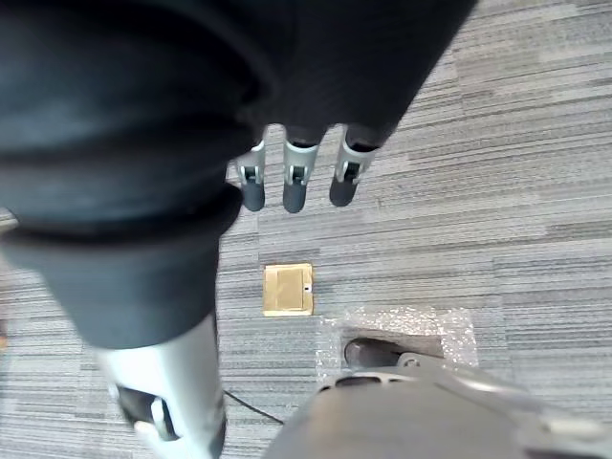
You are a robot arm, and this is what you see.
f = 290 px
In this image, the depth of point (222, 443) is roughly 4 inches.
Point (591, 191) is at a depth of 21 inches.
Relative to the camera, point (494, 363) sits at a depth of 21 inches.
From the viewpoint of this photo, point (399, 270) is 23 inches away.
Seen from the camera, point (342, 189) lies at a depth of 7 inches.
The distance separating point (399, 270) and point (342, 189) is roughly 18 inches.
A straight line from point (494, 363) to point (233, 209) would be 25 inches long.
